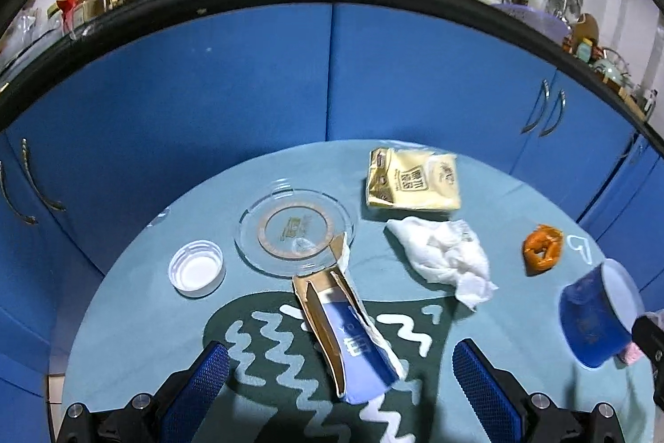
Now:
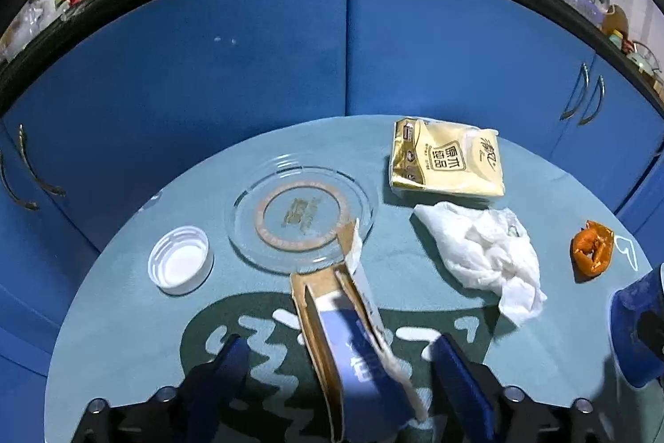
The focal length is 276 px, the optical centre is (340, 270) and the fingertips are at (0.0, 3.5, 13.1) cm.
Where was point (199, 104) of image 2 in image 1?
[198, 130]
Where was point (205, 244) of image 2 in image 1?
[218, 255]
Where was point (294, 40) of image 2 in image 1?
[283, 74]
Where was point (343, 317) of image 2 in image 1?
[336, 308]
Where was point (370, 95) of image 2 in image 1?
[349, 121]
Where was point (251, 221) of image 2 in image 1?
[255, 236]
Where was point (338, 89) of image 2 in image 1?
[320, 117]
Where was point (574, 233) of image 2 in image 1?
[526, 235]
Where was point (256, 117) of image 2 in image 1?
[249, 142]
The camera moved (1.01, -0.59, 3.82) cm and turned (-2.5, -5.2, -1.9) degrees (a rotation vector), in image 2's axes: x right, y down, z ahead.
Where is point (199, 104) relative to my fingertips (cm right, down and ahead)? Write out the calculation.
In image 1: (198, 130)
Lens distortion: too large to triangulate
Estimated depth ≈ 18.6 cm
Right of the camera ≈ -12.4 cm
Down from the camera ≈ -14.6 cm
From the fingertips = (right, down, depth) - fingertips = (-12.4, -14.6, 18.6) - (0.0, 3.5, 13.1) = (-12.4, -18.1, 5.5) cm
Is that point where the fingertips would close? no
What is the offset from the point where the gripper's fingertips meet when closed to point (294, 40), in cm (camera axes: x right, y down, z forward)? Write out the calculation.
In image 1: (283, 74)
Lens distortion: too large to triangulate
Estimated depth ≈ 16.2 cm
Right of the camera ≈ -3.7 cm
Down from the camera ≈ -18.6 cm
From the fingertips = (right, down, depth) - fingertips = (-3.7, -18.6, 16.2) - (0.0, 3.5, 13.1) = (-3.7, -22.1, 3.1) cm
Is that point where the fingertips would close? no
